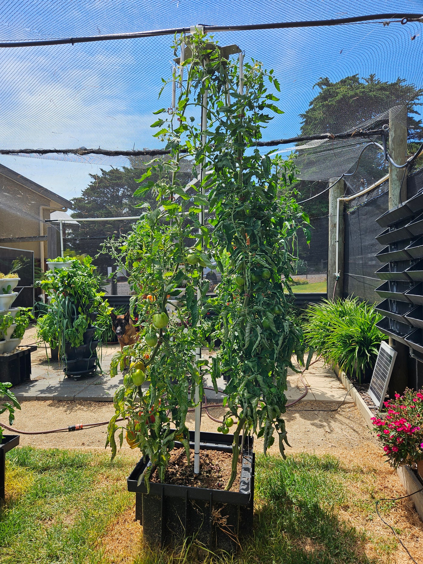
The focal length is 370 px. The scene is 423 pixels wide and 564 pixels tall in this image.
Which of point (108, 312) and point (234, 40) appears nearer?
point (234, 40)

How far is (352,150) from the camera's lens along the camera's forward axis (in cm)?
377

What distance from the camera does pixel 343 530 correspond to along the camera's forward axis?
5.39 feet

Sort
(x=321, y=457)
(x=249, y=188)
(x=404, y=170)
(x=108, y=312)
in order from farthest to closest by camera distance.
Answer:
(x=108, y=312) → (x=404, y=170) → (x=321, y=457) → (x=249, y=188)

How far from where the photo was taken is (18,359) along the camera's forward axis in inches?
155

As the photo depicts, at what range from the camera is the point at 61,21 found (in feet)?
7.71

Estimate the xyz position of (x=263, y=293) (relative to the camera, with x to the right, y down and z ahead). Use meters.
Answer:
(0.22, 0.05, 1.58)

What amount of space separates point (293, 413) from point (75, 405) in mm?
1988

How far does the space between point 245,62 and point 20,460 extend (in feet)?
8.20

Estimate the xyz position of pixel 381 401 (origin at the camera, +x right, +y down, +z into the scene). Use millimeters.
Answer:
(1308, 919, 2857)

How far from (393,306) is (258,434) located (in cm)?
146

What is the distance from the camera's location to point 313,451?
2391 millimetres

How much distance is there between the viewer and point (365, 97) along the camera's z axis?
2.88 m

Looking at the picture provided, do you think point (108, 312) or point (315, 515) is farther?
point (108, 312)

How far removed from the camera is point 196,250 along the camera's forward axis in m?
1.52

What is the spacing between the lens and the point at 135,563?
1.43 m

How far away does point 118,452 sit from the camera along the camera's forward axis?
2410 mm

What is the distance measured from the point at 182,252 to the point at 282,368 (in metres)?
0.62

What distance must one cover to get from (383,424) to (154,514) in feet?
3.97

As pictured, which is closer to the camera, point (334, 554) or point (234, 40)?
point (334, 554)

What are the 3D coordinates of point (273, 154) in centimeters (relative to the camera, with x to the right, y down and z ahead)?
(78, -160, 468)

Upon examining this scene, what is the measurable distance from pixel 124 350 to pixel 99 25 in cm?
212

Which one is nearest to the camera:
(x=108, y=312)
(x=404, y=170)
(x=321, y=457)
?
(x=321, y=457)
